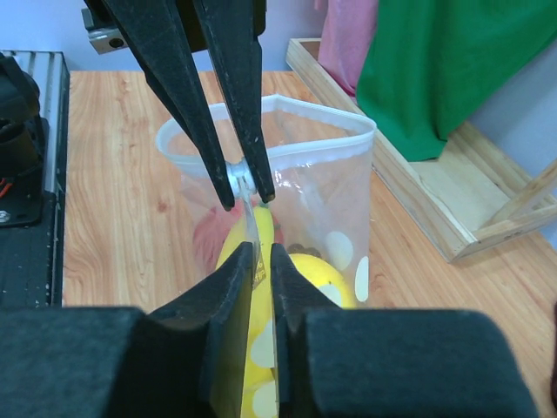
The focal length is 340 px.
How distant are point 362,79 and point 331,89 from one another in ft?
0.274

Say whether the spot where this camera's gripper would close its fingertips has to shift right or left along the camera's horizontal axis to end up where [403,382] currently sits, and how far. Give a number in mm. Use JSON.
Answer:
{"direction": "right", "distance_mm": 18}

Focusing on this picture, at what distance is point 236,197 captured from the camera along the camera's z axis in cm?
13.4

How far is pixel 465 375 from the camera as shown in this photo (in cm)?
2.9

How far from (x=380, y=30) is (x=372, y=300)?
406mm

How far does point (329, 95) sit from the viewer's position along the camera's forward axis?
0.664 m

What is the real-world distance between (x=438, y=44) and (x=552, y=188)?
0.885 feet

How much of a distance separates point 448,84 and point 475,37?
81 millimetres

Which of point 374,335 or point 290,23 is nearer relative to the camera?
point 374,335

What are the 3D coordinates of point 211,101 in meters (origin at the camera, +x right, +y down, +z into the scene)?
(-0.121, -0.196, 0.629)

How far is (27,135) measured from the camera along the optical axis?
410mm

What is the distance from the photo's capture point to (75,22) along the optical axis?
60.6cm

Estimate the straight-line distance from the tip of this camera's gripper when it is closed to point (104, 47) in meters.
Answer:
0.115

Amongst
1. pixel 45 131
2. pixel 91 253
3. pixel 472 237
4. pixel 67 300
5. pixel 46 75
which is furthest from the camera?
pixel 46 75

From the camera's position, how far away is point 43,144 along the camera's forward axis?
47.0 cm

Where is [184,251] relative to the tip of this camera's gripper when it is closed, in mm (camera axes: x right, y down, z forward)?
(-106, 35, 267)

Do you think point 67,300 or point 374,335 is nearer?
point 374,335

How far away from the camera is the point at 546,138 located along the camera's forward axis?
0.561 meters

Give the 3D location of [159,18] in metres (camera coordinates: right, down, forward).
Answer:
(-0.035, -0.056, 0.100)

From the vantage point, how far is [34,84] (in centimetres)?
37.5

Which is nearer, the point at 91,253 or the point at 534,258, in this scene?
the point at 91,253

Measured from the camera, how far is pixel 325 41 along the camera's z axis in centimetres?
64.3

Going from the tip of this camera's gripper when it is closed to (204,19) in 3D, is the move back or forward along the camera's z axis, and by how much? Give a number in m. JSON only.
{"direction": "back", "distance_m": 0.046}

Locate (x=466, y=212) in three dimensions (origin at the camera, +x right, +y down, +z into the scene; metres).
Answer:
(0.313, 0.009, 0.554)

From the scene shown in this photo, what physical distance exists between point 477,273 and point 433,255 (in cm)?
6.6

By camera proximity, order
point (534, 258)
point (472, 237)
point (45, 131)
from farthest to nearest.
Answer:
point (534, 258) → point (45, 131) → point (472, 237)

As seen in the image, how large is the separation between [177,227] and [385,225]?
30.1 cm
